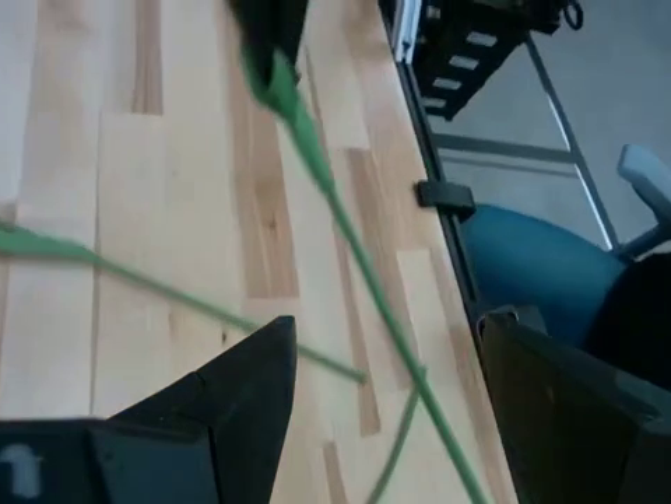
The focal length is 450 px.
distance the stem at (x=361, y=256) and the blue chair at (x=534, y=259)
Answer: 49 centimeters
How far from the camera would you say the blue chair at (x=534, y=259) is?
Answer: 74 centimeters
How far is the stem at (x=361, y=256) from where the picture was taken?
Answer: 36 centimeters
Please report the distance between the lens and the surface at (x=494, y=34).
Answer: 60 centimeters
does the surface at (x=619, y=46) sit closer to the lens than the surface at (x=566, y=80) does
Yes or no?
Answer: no
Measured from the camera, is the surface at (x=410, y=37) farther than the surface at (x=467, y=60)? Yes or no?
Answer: no
